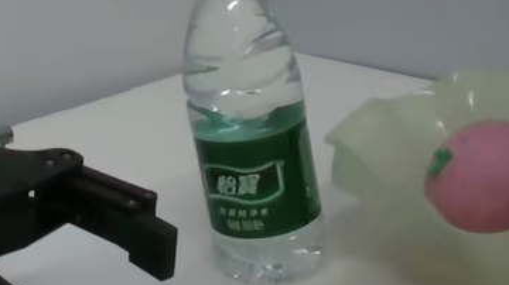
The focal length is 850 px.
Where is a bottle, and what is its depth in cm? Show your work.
Location: (241, 72)
Endpoints: (190, 120), (303, 98)
Size in the image = √((303 − 190)² + (120 − 98)²) = 115 px
Real size ≈ 5.8 cm
Depth = focal length × real size / size in the image = 850 × 5.8 / 115 = 42.9 cm
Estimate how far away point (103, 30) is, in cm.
88.0
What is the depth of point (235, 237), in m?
0.436
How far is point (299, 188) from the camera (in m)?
0.427
